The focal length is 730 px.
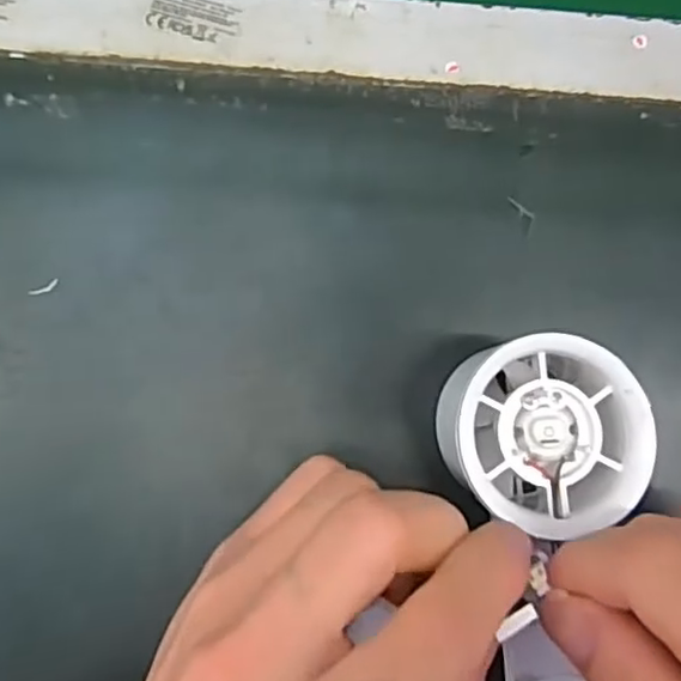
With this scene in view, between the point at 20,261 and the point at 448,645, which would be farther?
the point at 20,261

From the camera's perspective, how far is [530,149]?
0.908ft

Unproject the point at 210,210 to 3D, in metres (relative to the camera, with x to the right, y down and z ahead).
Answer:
(-0.050, -0.051, 0.276)

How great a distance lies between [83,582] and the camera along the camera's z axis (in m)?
0.266

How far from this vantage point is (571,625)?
0.656ft

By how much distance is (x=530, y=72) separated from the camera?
0.923ft

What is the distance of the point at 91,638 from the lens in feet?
0.866

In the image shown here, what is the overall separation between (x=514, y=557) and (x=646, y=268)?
136mm

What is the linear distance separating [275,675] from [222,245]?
152 millimetres

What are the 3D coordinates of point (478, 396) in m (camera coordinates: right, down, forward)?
(0.041, 0.015, 0.224)

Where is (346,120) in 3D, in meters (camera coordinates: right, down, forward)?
(0.002, -0.087, 0.278)

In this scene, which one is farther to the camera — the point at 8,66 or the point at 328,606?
the point at 8,66

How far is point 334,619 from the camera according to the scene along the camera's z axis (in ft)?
0.586

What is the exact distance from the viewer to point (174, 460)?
0.272 metres

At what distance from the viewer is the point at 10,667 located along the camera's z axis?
0.855ft

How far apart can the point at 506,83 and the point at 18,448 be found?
228mm

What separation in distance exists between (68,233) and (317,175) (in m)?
0.095

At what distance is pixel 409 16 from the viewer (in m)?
0.281

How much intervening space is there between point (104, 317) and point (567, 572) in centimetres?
17.6

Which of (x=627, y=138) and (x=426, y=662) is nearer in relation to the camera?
(x=426, y=662)
